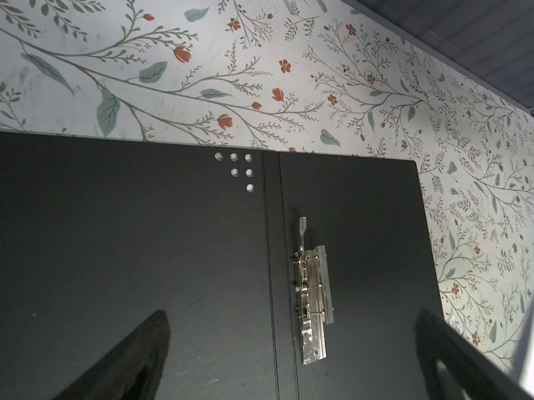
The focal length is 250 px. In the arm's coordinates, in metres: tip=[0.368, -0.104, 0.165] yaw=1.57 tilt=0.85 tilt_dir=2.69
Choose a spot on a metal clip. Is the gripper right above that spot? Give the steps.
Metal clip: at (312, 288)
Going straight down, the gripper lands at: (213, 286)
Error right in the picture ≈ 0.101 m
Error up in the picture ≈ -0.006 m
Picture right, in the arm's axes = (cos(yaw), sin(yaw)) = (cos(1.57), sin(1.57)) = (0.001, 1.000)
Picture up, in the arm's axes = (-sin(yaw), cos(yaw)) = (-1.000, 0.001)
Move = error right * picture right + error up * picture up = 0.101 * (0.001, 1.000) + (-0.006) * (-1.000, 0.001) = (0.006, 0.101) m
Goal = tip + move = (0.368, -0.104) + (0.006, 0.101) = (0.374, -0.003) m
Distance to move = sqrt(0.006^2 + 0.101^2) = 0.101 m
Lined up (within 0.02 m)? 0.101 >= 0.02, so no
